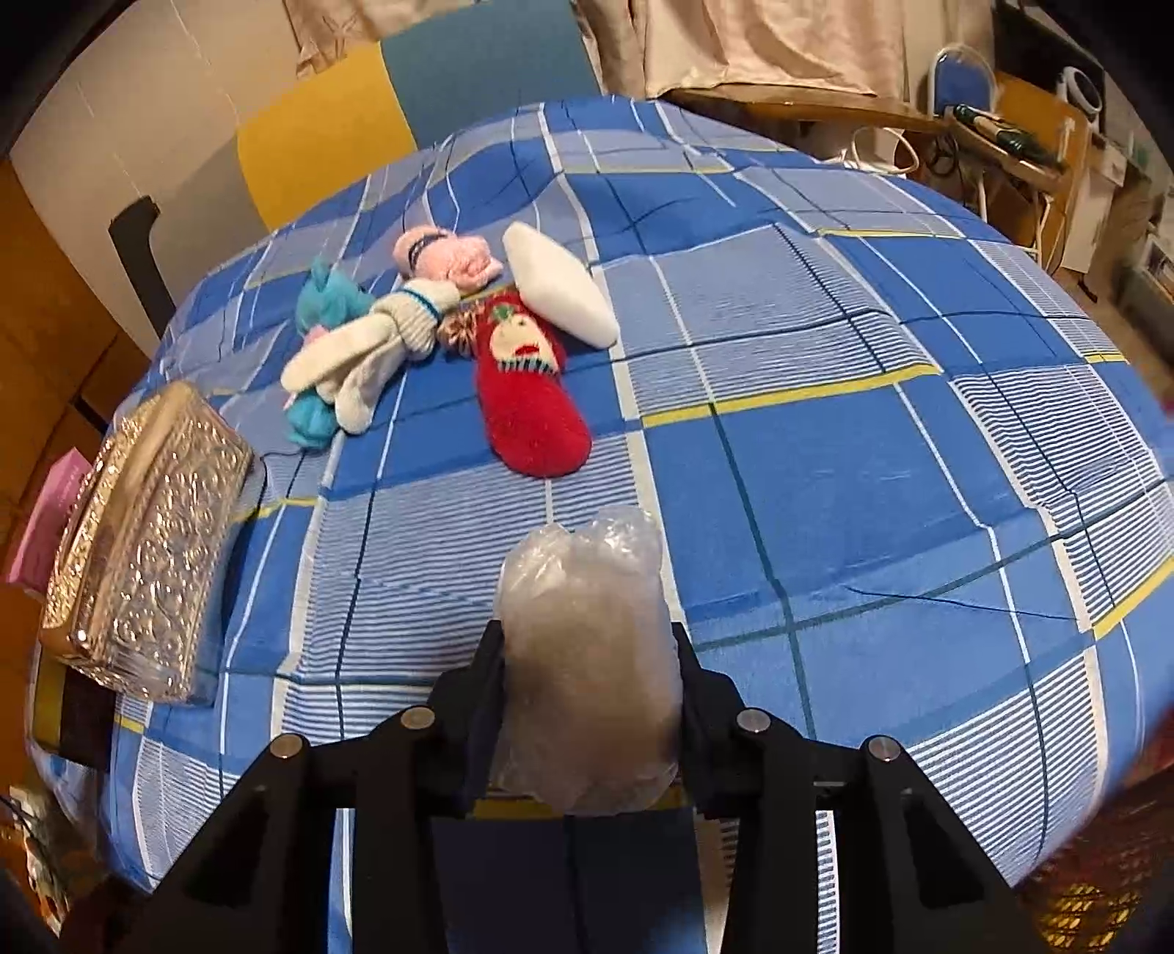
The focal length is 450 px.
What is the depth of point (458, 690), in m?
0.086
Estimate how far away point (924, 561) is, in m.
0.135
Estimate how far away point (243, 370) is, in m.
0.360
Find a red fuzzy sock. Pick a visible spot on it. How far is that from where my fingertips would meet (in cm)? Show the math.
Where the fingertips would meet: pixel (587, 637), depth ≈ 12.9 cm
Red fuzzy sock: pixel (536, 428), depth ≈ 19.1 cm
Ahead = object depth − fingertip depth = 19.1 − 12.9 = 6.2 cm
Right of the fingertips ≈ -2.2 cm
Down from the fingertips ≈ -7.2 cm
Total distance = √(ahead² + right² + down²) = √(6.2² + (-2.2)² + (-7.2)²) = 9.8 cm
